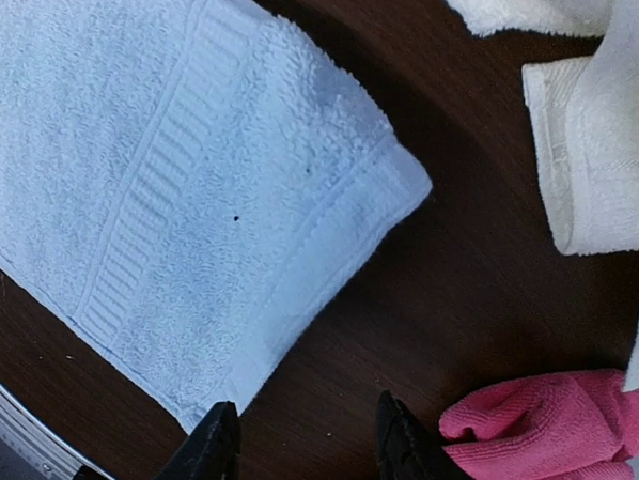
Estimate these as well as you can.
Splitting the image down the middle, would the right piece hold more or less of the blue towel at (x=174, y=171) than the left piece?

less

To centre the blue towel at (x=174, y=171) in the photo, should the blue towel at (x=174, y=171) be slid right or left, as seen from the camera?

right

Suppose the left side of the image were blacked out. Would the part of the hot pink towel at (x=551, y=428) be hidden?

no

